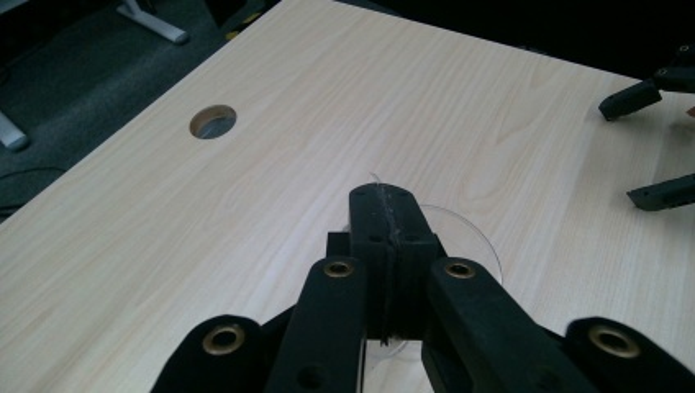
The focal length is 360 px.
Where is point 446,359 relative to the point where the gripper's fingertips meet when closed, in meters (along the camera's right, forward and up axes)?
(0.011, -0.041, -0.026)

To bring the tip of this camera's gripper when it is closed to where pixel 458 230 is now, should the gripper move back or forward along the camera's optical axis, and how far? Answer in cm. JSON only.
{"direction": "forward", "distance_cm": 6.7}

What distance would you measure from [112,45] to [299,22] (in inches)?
69.13

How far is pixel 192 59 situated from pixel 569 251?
1.730 meters

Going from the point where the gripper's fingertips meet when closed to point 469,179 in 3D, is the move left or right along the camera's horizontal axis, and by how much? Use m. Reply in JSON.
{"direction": "right", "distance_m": 0.095}

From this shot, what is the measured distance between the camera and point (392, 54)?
41.0 centimetres

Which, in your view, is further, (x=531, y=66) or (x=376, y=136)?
(x=531, y=66)

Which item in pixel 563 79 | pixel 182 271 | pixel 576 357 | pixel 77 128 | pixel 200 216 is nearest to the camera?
pixel 576 357

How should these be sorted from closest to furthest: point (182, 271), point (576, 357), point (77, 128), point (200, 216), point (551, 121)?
point (576, 357)
point (182, 271)
point (200, 216)
point (551, 121)
point (77, 128)

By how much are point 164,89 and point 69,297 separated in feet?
4.751

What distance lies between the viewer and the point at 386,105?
0.364 metres

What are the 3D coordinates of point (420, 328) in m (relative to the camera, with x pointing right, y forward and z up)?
(0.017, 0.085, -0.032)

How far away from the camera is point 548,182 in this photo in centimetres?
29.7

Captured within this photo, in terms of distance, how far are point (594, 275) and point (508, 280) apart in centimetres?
6.0

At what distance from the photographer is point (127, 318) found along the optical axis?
261 millimetres

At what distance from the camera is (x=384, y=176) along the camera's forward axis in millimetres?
314

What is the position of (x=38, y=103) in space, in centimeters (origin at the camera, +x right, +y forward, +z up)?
(-132.8, 151.7, 40.0)

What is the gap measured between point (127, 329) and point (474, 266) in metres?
0.272

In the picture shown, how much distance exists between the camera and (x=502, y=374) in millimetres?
49

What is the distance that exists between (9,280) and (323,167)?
27.3 cm

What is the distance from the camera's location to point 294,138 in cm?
34.8

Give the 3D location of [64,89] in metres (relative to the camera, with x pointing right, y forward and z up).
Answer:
(-1.252, 1.561, 0.477)

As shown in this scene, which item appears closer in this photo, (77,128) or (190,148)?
(190,148)

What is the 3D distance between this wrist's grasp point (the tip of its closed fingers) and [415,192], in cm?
19.5

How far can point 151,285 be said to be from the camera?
0.899 ft

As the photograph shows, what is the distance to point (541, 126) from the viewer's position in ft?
1.091

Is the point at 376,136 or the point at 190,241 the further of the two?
the point at 376,136
